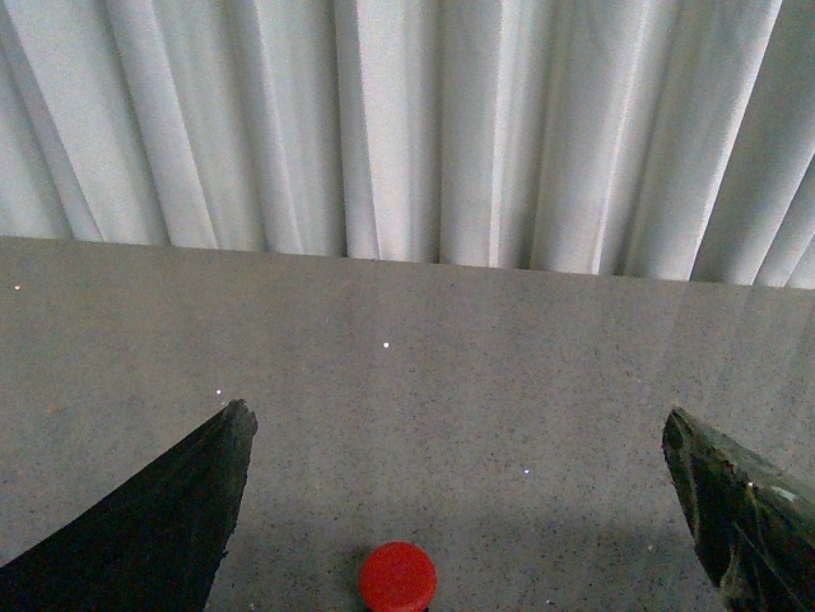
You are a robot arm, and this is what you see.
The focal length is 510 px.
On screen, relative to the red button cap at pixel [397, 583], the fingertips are higher.
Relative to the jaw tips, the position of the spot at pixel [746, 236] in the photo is higher.
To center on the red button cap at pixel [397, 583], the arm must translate left.
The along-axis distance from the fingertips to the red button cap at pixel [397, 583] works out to 7 centimetres.
